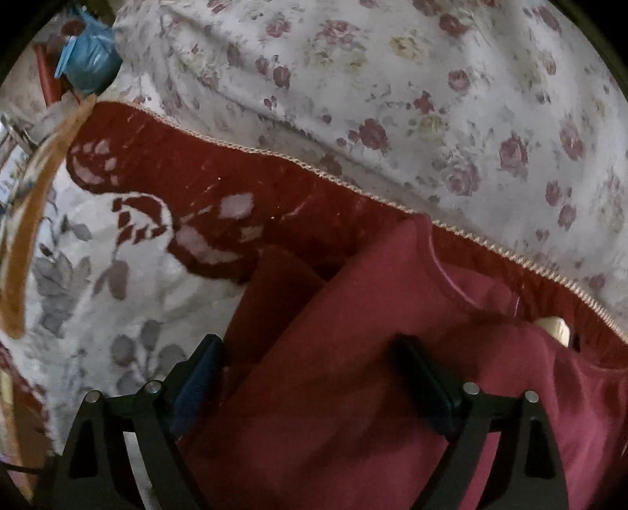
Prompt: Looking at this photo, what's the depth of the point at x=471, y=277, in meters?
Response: 0.13 meters

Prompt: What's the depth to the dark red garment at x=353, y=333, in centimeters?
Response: 10 centimeters

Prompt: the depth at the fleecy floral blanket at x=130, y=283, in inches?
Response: 7 inches

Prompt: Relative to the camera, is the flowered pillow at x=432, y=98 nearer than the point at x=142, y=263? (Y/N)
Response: Y

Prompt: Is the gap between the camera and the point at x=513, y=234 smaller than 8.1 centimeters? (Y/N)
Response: N

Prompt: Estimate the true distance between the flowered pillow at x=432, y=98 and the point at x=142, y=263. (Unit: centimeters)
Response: 27 centimeters

